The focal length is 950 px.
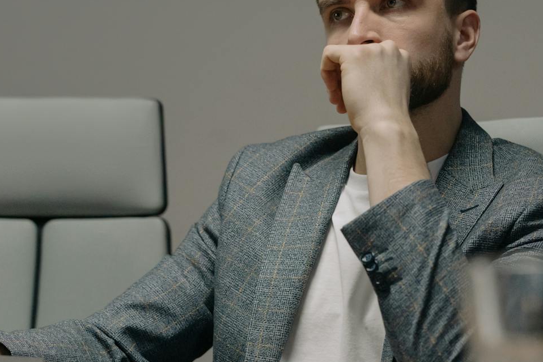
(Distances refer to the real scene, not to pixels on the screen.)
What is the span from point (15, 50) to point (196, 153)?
2.00 ft

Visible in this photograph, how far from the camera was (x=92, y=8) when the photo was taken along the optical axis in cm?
265

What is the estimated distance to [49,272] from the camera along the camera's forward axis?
6.11 feet

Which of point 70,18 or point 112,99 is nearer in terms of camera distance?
point 112,99

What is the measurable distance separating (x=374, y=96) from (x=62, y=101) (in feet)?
2.90

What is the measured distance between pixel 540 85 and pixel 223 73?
2.69ft

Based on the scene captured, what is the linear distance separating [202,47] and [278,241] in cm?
136

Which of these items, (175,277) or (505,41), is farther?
(505,41)

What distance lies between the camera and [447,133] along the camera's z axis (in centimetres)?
148

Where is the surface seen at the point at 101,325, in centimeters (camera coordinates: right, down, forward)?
(-22, 19, 123)

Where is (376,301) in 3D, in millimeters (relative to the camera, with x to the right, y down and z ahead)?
(145, 167, 1297)

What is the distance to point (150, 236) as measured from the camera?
1839mm

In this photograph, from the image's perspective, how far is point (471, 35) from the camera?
5.20 ft

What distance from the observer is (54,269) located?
1.86 m

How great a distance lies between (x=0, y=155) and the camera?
6.22 ft

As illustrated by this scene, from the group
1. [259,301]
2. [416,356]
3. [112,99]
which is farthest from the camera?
[112,99]

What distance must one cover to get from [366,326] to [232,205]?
10.8 inches

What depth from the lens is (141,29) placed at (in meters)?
2.61

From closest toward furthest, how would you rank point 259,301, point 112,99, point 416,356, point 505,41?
point 416,356
point 259,301
point 112,99
point 505,41

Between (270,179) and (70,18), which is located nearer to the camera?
(270,179)

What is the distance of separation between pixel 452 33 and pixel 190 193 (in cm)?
117

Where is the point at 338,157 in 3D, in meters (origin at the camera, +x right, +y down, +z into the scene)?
(0.10, -0.04, 1.45)

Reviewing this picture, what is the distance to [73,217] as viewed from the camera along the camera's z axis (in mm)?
1892
